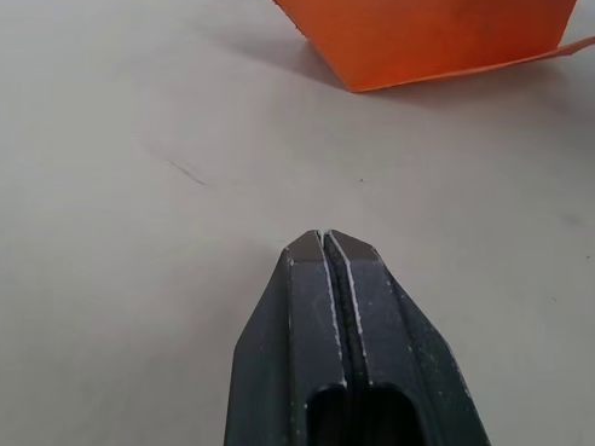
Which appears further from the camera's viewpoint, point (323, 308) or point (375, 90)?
point (375, 90)

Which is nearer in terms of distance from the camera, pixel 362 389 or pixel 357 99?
pixel 362 389

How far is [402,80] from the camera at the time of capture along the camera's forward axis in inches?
6.57

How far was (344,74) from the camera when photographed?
0.522 ft

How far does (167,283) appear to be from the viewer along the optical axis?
106mm

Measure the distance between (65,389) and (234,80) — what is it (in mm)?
108

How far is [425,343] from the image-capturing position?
6.5cm

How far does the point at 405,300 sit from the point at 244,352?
0.083 ft

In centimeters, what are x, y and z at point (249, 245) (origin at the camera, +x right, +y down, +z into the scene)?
(-1.2, 0.6, 11.8)

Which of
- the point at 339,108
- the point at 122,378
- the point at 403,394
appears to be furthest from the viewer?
the point at 339,108

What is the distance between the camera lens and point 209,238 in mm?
117

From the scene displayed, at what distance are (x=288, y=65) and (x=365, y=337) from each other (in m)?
0.13

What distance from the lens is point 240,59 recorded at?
0.545 feet

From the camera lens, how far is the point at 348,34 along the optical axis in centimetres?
15.0

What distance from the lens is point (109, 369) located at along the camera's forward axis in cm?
9.2

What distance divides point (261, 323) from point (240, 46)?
130 mm

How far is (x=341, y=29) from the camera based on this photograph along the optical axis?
0.15 metres

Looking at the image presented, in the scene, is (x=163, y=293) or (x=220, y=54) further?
(x=220, y=54)

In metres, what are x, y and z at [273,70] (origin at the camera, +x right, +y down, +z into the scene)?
(-0.008, -0.054, 0.167)

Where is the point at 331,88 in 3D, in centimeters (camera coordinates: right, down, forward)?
(1.2, -4.7, 16.6)

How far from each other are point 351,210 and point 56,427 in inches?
3.31

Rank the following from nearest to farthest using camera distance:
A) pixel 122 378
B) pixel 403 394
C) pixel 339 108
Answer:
pixel 403 394 → pixel 122 378 → pixel 339 108
